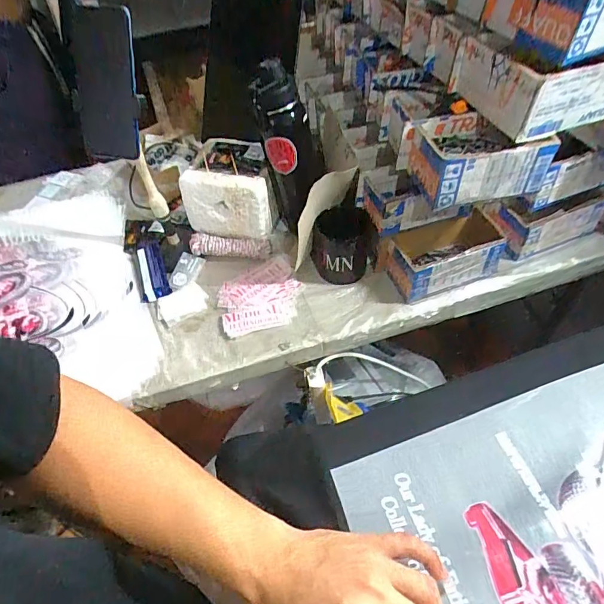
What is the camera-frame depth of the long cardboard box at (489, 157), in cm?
58.8
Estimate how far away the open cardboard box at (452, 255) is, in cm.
70.8
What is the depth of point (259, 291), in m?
0.714
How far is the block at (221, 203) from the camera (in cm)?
76.7
